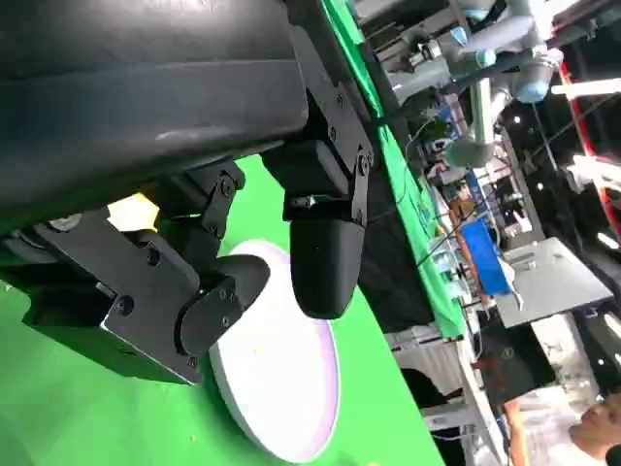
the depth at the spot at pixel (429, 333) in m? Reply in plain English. 1.21 m, roughly.
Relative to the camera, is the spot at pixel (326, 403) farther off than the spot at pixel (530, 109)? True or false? False.
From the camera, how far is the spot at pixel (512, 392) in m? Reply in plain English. That's 1.36 m.
